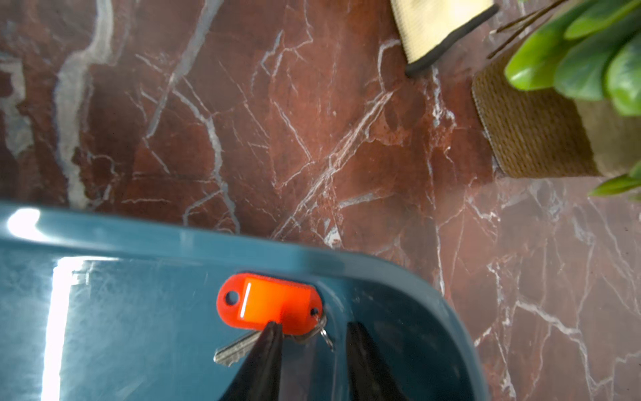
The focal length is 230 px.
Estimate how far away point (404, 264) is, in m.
0.137
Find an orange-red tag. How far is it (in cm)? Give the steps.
Pixel: (257, 299)
Opposite edges: (217, 297), (322, 311)
Apparent size = √((322 − 217)² + (311 − 297)²) = 106 px
True size ≈ 5.0 cm
Distance from the camera = focal length × true size ÷ apparent size = 230 × 5.0 ÷ 106 = 10.8 cm
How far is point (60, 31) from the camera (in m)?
0.091
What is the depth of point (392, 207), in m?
0.137
